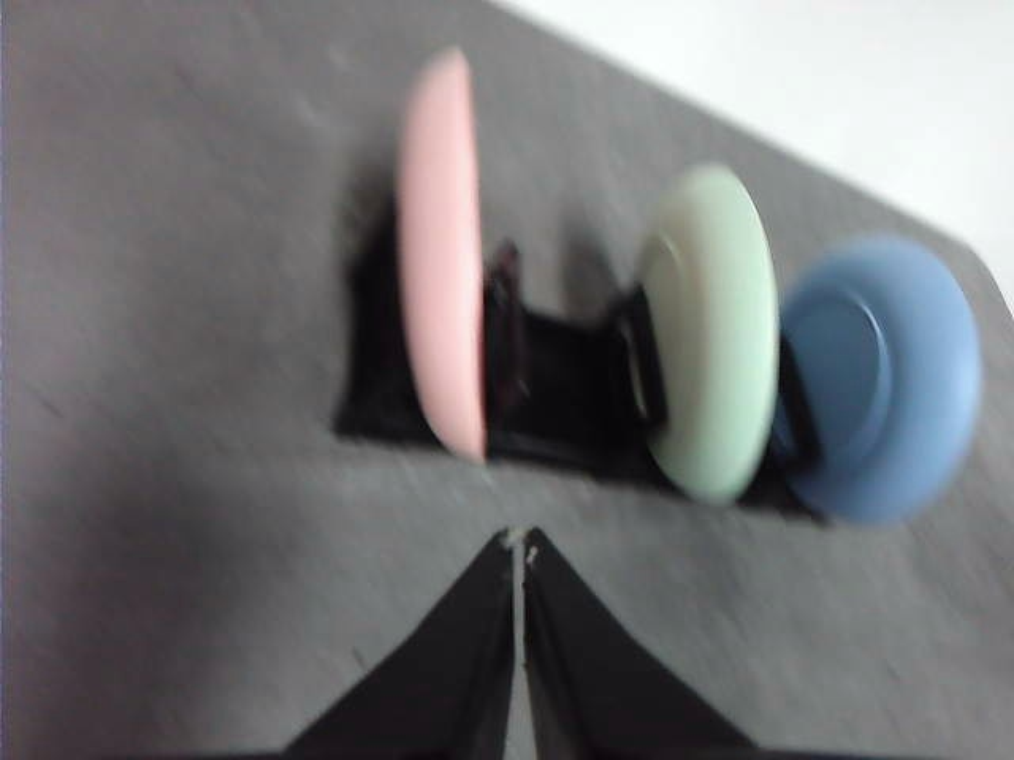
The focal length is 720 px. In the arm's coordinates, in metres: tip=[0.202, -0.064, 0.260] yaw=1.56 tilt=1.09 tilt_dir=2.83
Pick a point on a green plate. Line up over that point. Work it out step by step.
Green plate: at (705, 265)
Going straight down, the gripper lands: below the picture
Error right in the picture ≈ 0.146 m
Error up in the picture ≈ 0.213 m
Picture right, in the arm's axes = (cos(yaw), sin(yaw)) = (cos(1.56), sin(1.56)) = (0.011, 1.000)
Picture up, in the arm's axes = (-sin(yaw), cos(yaw)) = (-1.000, 0.011)
Move = error right × picture right + error up × picture up = 0.146 × (0.011, 1.000) + 0.213 × (-1.000, 0.011) = (-0.211, 0.148) m
Target = tip + move = (0.202, -0.064) + (-0.211, 0.148) = (-0.009, 0.084) m
Length of the move = √((-0.211)² + 0.148²) = 0.258 m
Lined up already (within 0.02 m)? 0.258 ≥ 0.02, so no
